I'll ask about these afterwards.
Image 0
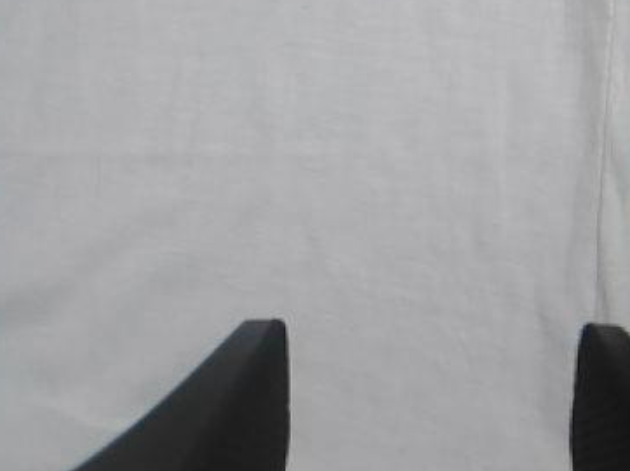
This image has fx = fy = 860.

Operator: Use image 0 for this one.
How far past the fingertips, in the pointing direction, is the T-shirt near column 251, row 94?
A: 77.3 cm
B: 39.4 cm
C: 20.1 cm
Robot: C
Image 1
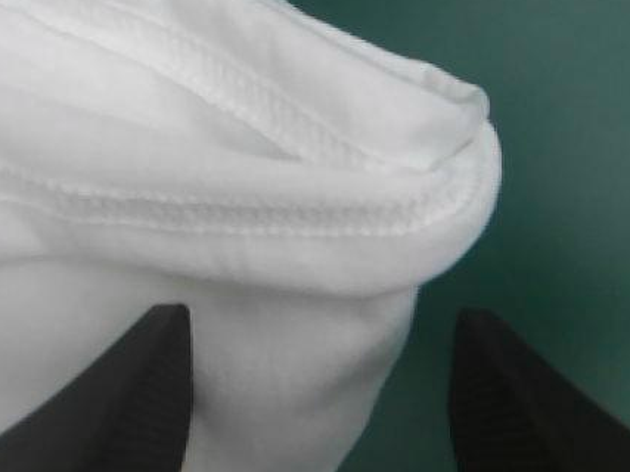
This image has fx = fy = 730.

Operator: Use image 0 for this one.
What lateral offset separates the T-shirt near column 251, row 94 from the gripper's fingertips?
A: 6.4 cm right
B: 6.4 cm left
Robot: B
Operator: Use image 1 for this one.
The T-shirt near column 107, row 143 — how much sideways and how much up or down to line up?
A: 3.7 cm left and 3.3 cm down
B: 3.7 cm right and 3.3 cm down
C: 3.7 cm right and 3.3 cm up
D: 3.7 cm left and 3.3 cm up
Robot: D
